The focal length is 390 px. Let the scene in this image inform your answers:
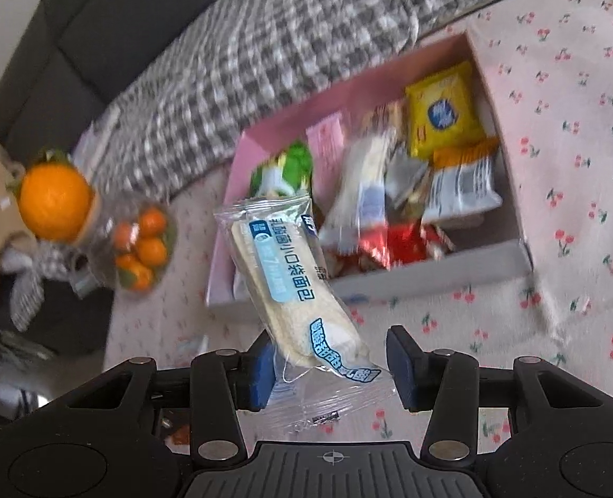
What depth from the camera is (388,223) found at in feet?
0.830

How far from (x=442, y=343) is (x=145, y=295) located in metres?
0.407

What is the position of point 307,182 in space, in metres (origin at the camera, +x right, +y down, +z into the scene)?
(0.000, -0.053, 0.313)

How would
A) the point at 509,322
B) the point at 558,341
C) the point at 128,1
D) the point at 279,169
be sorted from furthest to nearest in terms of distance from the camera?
the point at 128,1 > the point at 279,169 > the point at 509,322 > the point at 558,341

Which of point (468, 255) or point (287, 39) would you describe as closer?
point (468, 255)

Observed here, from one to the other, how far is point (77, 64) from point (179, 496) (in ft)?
3.812

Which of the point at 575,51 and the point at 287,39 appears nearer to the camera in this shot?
the point at 575,51

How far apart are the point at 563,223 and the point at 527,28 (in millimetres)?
198

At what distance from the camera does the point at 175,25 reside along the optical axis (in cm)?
77.0

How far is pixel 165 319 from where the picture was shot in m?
0.443

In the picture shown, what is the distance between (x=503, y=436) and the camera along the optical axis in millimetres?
179

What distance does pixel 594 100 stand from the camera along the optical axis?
21.2cm

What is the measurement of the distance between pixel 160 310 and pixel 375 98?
34.6 centimetres

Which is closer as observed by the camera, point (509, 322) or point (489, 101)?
point (509, 322)

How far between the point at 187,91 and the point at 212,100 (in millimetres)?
68

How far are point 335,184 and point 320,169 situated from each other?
2.6cm

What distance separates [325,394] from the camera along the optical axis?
263 mm

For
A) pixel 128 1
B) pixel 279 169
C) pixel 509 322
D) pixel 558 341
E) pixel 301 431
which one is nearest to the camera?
pixel 558 341

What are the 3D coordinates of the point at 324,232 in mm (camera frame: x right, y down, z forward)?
(12, -10, 257)

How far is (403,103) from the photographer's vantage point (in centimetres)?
30.7

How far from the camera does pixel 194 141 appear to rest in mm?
462

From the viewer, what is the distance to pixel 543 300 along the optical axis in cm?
19.4

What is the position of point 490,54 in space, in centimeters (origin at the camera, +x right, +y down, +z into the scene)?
(15.9, -17.1, 28.8)
